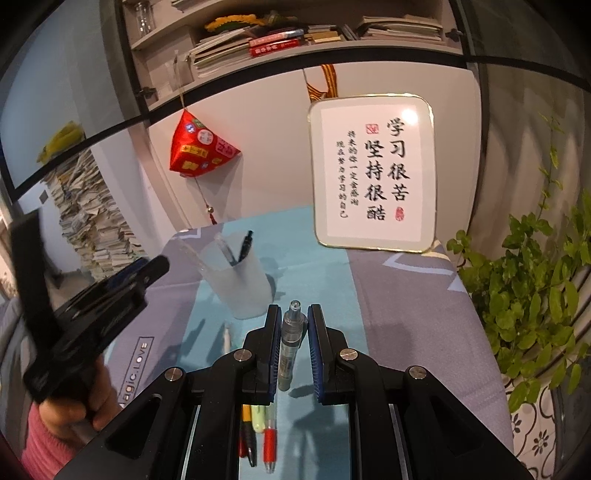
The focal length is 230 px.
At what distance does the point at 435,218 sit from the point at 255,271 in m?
0.26

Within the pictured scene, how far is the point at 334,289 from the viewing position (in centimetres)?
30.2

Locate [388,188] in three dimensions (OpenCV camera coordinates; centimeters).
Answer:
(13.8, -9.3, 30.2)

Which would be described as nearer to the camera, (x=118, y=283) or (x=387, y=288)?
(x=118, y=283)

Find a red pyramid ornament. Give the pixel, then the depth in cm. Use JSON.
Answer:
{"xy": [201, 148], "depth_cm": 49.9}

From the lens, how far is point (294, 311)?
0.11 meters

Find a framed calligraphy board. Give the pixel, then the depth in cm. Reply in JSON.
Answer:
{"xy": [373, 174], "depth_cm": 30.6}

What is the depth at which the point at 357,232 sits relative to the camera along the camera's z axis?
0.34 meters

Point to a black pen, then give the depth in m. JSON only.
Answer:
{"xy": [245, 246], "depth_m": 0.239}

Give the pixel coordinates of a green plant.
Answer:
(536, 295)

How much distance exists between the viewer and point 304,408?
0.624ft

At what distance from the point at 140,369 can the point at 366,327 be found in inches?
12.94

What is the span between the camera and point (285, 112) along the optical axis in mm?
525

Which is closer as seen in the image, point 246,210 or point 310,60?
point 310,60

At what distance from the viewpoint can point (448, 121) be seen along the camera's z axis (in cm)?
47.1

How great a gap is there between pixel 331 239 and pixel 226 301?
0.19 m

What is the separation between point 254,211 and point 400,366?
643 mm

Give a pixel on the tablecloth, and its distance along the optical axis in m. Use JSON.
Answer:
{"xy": [399, 295], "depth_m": 0.267}

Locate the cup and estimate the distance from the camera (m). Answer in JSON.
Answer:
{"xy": [242, 281], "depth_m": 0.256}

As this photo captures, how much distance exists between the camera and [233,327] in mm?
291

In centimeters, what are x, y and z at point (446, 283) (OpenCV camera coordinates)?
(20.6, 4.3, 25.6)

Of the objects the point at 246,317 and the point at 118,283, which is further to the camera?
the point at 246,317

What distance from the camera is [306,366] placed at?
0.748 ft
